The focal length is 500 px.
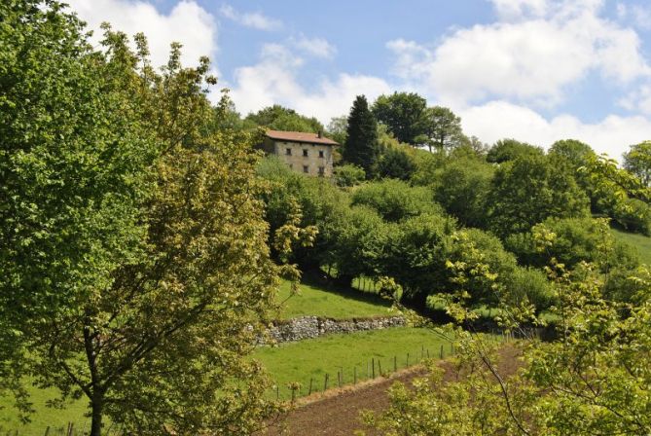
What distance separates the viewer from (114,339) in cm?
1667

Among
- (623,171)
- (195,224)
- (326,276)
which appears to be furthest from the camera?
(326,276)

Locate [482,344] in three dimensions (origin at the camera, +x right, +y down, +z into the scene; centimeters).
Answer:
(336, 270, 1077)

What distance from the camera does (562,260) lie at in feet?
223

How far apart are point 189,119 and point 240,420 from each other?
10052 mm

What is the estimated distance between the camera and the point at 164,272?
1486 cm

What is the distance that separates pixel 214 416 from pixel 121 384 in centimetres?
324

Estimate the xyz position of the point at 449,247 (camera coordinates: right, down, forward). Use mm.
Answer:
(15693, 3769, 63781)

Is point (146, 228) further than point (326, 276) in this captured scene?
No

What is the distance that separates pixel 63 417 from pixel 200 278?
1756 centimetres

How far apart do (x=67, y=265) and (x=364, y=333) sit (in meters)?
42.8

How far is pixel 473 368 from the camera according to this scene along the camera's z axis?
12633 millimetres

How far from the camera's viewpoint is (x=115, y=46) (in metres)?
17.8

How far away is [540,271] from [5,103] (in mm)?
63917

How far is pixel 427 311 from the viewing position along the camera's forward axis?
215ft

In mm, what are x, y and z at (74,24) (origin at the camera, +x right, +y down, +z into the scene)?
(-8333, -6411, 16672)

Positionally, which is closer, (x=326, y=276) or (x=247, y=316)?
(x=247, y=316)

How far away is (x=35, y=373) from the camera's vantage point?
1547 centimetres

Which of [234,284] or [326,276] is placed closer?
[234,284]

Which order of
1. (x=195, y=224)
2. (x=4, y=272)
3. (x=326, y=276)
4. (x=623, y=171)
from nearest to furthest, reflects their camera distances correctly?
(x=623, y=171), (x=4, y=272), (x=195, y=224), (x=326, y=276)

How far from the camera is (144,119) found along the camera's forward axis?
1770cm

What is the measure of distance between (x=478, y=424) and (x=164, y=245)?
33.5 feet

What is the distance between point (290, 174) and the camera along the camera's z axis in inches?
3100
